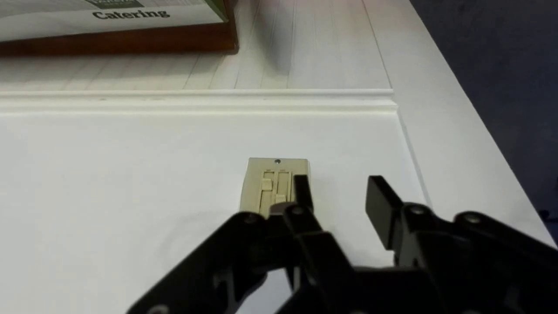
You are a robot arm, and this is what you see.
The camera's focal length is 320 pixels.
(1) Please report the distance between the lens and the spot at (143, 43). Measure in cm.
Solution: 59.6
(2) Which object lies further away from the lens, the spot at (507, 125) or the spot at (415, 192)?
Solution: spot at (507, 125)
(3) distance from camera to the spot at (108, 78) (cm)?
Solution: 57.0
